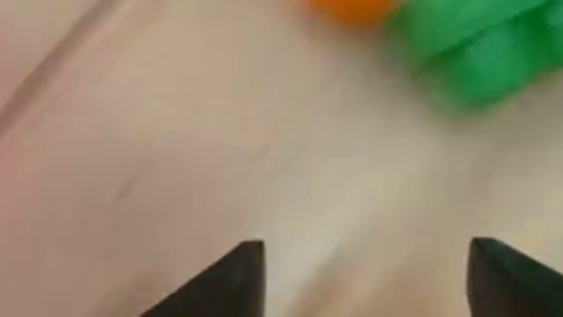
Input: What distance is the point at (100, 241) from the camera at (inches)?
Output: Approx. 6.8 in
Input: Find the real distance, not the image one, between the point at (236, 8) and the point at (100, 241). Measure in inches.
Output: Approx. 3.2 in
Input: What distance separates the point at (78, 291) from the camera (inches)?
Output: Approx. 6.7 in
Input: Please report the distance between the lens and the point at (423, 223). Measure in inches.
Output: Approx. 7.2 in
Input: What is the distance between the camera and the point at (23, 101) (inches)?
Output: Approx. 7.0 in
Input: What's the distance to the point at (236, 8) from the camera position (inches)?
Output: Approx. 7.4 in
